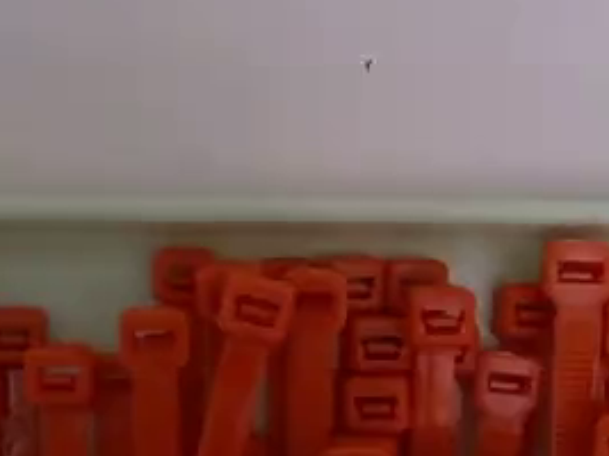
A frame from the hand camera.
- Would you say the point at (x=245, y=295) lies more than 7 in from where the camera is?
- Nope.
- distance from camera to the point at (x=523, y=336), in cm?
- ~13.3 cm.
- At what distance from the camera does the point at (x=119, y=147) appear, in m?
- ~0.136 m.
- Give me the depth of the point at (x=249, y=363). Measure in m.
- ~0.118 m.
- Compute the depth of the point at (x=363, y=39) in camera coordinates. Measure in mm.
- ~142 mm.
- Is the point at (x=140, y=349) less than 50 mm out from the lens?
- Nope.
